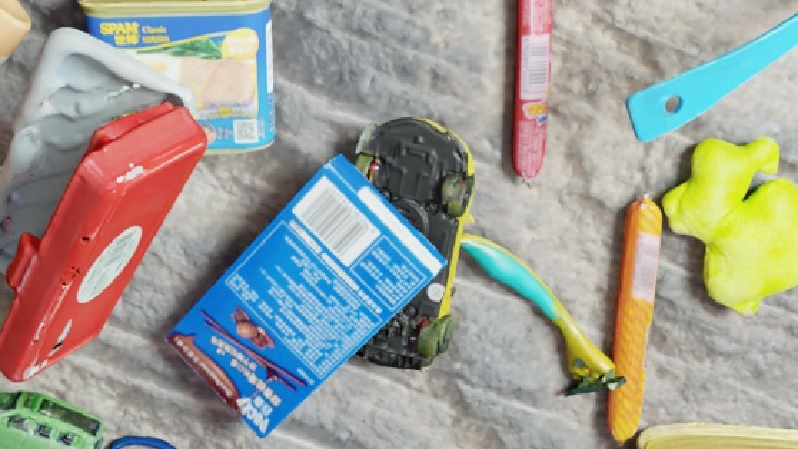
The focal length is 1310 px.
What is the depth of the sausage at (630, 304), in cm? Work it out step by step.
Edge pixels: (647, 194), (619, 443)
Physical span across the view: about 14.9 cm
Span in pixels = sqrt((647 - 619)^2 + (443 - 194)^2) = 251 px
Distance = focal length * physical span / span in pixels = 1310 * 14.9 / 251 = 77.8 cm
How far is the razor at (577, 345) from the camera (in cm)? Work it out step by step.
Edge pixels: (482, 237), (595, 391)
Physical span across the view: about 11.3 cm
Span in pixels = sqrt((595 - 482)^2 + (391 - 237)^2) = 191 px
Distance = focal length * physical span / span in pixels = 1310 * 11.3 / 191 = 77.5 cm
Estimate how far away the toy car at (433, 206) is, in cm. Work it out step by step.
Edge pixels: (412, 117), (420, 370)
Physical span across the view: about 14.3 cm
Span in pixels = sqrt((420 - 412)^2 + (370 - 117)^2) = 253 px
Distance = focal length * physical span / span in pixels = 1310 * 14.3 / 253 = 74.0 cm
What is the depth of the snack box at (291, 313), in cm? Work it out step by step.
Edge pixels: (212, 388), (395, 206)
Physical span across the view: about 14.6 cm
Span in pixels = sqrt((395 - 212)^2 + (388 - 206)^2) = 258 px
Distance = focal length * physical span / span in pixels = 1310 * 14.6 / 258 = 74.1 cm
